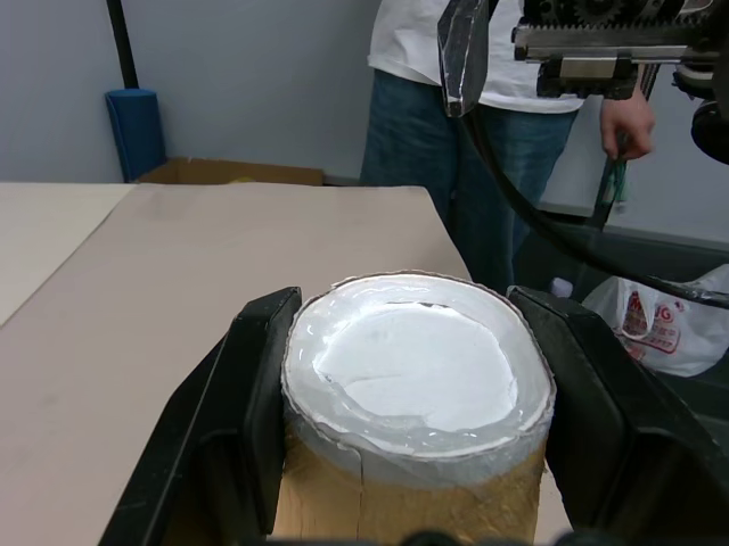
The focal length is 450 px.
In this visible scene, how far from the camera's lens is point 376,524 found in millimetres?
66

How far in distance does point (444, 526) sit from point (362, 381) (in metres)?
0.024

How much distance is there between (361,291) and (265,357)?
0.092 ft

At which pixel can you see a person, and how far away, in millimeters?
(408, 142), 760 millimeters

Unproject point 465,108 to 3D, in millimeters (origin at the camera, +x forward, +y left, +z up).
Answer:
(126, -29, 48)

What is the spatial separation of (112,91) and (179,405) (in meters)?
1.297

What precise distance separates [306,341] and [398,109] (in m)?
0.725

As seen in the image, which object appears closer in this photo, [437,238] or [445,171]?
[437,238]

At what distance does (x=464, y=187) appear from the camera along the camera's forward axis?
2.631 ft

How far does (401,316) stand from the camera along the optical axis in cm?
8.8

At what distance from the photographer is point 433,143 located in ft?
2.483

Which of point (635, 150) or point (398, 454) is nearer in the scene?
point (398, 454)

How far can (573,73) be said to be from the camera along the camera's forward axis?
0.166 m

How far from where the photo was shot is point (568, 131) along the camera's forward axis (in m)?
0.768

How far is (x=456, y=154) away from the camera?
780 mm

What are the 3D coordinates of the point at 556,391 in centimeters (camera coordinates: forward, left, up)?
(7.3, -3.2, -1.9)

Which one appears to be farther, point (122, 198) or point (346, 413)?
point (122, 198)

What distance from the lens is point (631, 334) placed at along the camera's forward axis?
1188 mm
